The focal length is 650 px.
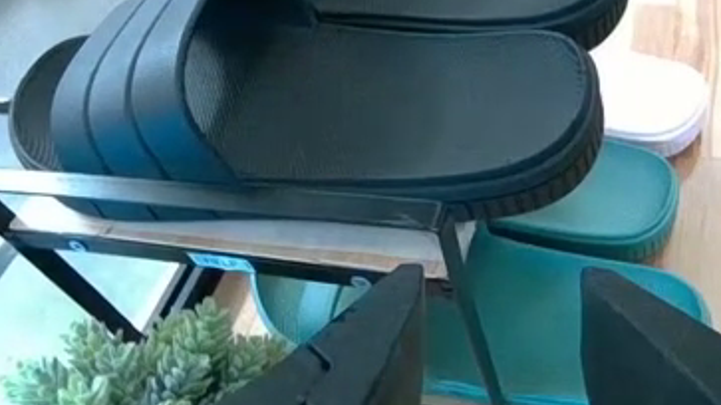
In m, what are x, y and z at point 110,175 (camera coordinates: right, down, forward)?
(-0.088, -0.010, 0.244)

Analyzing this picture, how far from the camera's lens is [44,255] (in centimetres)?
30.0

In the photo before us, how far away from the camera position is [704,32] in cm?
45.3

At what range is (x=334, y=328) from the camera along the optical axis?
0.08 meters

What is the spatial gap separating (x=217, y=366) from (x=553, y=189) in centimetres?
14.5

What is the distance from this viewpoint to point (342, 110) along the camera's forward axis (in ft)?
0.78

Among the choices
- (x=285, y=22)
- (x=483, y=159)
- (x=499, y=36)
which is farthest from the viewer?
(x=285, y=22)

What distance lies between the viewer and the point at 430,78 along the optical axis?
0.24 m

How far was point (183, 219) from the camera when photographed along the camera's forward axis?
0.834 feet

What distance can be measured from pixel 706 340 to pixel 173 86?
7.35 inches

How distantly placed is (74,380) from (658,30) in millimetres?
444

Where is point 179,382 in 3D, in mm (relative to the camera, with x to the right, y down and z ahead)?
(-65, 66, 250)

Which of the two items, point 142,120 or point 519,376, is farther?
point 519,376

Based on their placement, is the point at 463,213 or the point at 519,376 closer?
the point at 463,213

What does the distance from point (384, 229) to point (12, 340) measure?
191.6 centimetres

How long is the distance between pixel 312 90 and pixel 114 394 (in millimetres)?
132

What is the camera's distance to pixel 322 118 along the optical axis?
0.24 m

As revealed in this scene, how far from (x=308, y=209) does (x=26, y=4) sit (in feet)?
11.30

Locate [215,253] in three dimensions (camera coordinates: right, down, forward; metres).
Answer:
(-0.053, 0.019, 0.253)

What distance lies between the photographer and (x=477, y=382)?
0.31 metres

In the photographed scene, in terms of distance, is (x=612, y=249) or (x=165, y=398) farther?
(x=612, y=249)

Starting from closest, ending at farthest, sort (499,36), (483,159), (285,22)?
(483,159) < (499,36) < (285,22)

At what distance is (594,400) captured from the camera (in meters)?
0.09
